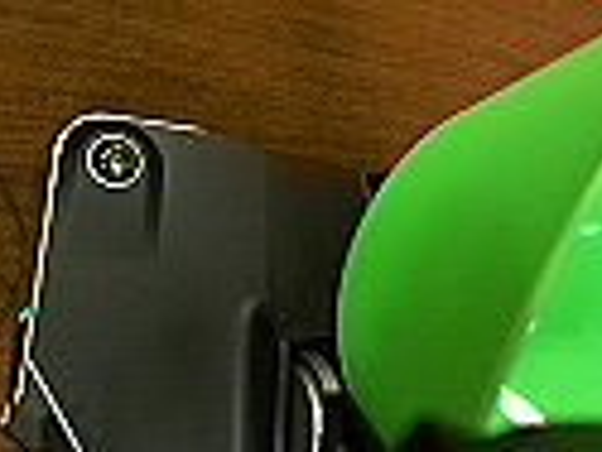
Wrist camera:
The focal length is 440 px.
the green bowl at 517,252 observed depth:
118 millimeters
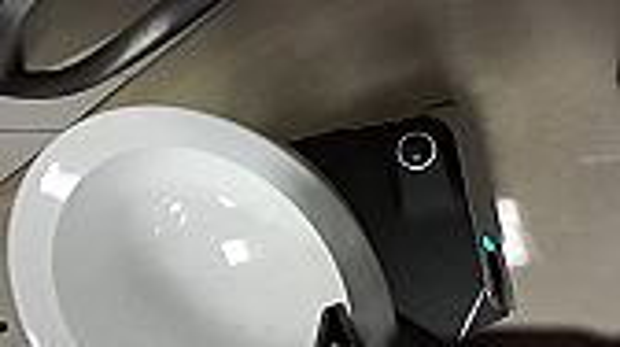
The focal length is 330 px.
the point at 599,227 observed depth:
614 millimeters
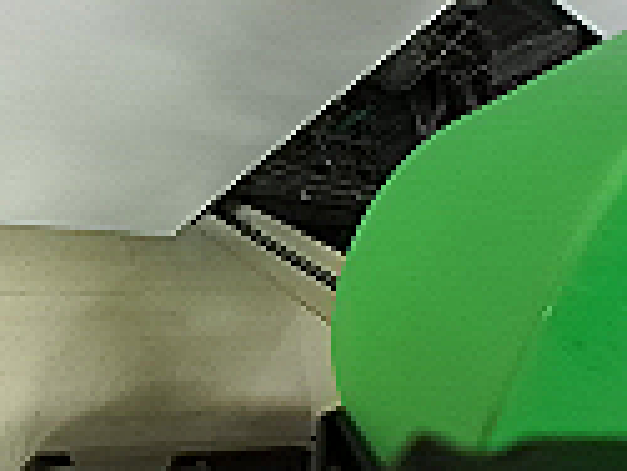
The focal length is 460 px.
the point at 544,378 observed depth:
150 millimeters
